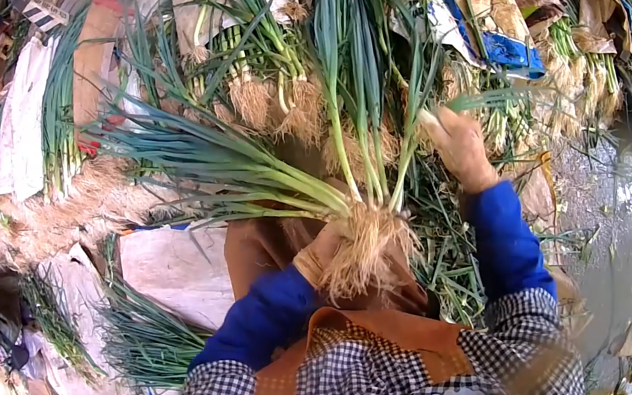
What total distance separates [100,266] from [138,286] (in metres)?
0.288

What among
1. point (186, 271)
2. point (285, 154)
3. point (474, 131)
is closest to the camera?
point (474, 131)

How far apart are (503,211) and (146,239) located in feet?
3.693

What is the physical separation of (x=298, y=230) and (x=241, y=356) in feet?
0.816

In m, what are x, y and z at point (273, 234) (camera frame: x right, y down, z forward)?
(-0.081, 0.072, 0.578)

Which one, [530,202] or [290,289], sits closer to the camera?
[290,289]

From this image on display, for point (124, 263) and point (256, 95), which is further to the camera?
point (124, 263)

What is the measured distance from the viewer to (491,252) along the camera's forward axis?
360 millimetres

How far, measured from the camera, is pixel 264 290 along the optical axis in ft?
1.468

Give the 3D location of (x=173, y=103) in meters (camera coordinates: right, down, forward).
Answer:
(-0.335, -0.214, 0.623)

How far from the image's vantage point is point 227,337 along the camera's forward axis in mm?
410

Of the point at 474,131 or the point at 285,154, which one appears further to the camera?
the point at 285,154

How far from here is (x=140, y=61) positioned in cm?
57.7

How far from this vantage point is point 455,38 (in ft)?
1.764

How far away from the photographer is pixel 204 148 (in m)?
0.617

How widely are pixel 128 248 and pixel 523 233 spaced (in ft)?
4.049

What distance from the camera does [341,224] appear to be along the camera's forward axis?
42.2cm

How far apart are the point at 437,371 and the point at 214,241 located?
0.846 m

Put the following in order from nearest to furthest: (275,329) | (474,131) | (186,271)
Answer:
(474,131), (275,329), (186,271)

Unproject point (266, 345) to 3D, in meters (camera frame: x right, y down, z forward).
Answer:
(-0.074, 0.220, 0.405)

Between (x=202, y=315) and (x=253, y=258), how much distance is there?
0.548 m

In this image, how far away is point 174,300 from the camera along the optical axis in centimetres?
95.2

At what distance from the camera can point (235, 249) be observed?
1.879 ft
